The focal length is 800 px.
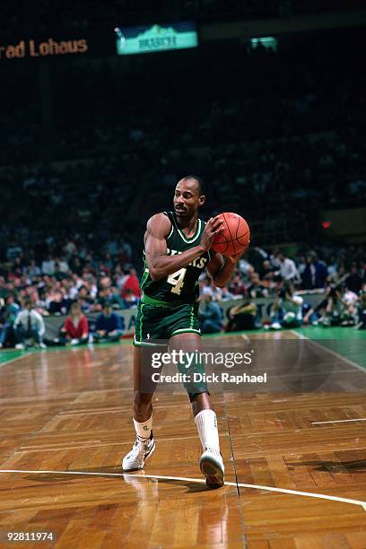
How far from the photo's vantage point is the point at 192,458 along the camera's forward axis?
5664mm

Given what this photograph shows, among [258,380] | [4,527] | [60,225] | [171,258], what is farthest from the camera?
[60,225]

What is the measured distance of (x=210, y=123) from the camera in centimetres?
3269

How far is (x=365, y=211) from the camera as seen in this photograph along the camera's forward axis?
26.7m

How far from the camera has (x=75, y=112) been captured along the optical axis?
3472 cm

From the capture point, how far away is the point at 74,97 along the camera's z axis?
3469cm

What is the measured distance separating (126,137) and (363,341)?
70.0ft

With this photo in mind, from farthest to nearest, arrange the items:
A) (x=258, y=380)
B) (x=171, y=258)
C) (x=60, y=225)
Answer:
(x=60, y=225)
(x=258, y=380)
(x=171, y=258)

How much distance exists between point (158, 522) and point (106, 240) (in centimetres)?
2349

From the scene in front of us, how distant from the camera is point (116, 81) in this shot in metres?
34.6

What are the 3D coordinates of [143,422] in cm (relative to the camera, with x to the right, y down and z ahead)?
(-27, 101, 545)

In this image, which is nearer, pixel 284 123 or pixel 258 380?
pixel 258 380

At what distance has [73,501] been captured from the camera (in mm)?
4625

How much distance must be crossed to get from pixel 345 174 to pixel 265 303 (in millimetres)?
11172

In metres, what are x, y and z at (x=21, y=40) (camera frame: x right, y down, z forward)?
(-6.00, -8.66, 29.55)

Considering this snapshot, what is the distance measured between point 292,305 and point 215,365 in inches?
251

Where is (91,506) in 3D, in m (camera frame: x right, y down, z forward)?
(-0.52, 1.31, 4.49)

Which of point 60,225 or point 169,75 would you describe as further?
point 169,75

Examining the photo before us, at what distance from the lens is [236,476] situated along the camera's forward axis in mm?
4961

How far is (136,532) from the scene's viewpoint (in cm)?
388

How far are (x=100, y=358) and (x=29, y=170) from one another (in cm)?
1885

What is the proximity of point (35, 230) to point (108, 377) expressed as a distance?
18.5 meters

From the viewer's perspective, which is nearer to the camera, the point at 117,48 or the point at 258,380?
the point at 258,380
